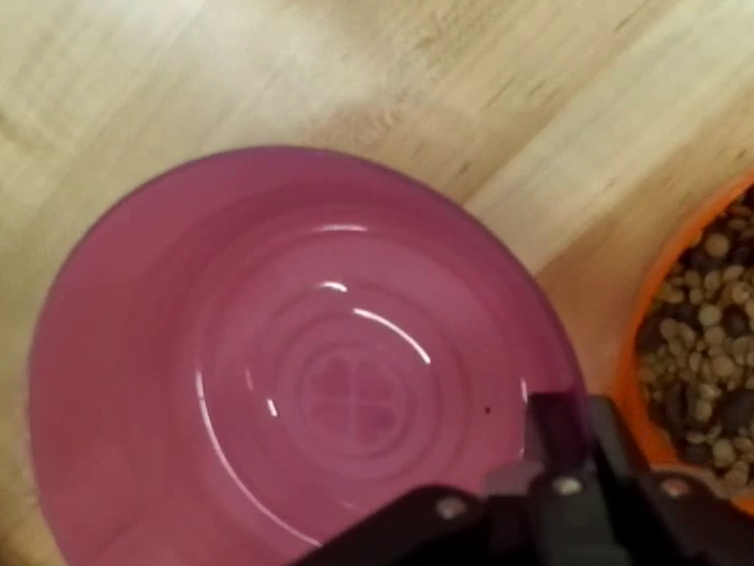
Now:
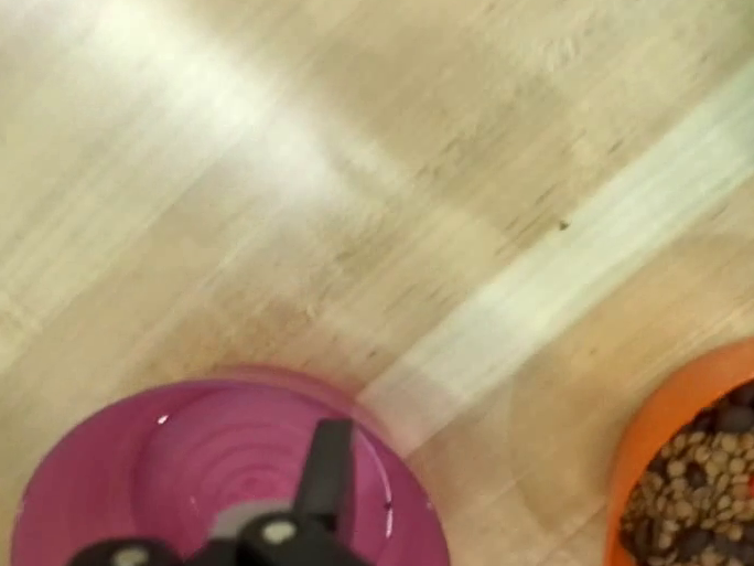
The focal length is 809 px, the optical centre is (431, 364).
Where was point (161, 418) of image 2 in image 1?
[219, 267]
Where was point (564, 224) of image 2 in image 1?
out of view
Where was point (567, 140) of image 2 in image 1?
out of view
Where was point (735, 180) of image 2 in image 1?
out of view
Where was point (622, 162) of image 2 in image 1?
out of view
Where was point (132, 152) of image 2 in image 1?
out of view
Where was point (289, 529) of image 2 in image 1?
on the gripper
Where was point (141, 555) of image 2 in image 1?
on the gripper
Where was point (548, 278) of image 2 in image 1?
[683, 59]
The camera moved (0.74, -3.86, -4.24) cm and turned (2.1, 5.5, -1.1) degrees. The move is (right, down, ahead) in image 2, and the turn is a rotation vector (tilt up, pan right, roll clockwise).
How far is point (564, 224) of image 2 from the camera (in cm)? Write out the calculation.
Same point in image 1: out of view, so can't triangulate
Depth ≈ 23.6 cm
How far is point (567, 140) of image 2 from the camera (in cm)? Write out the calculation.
Same point in image 1: out of view, so can't triangulate
Depth ≈ 22.8 cm
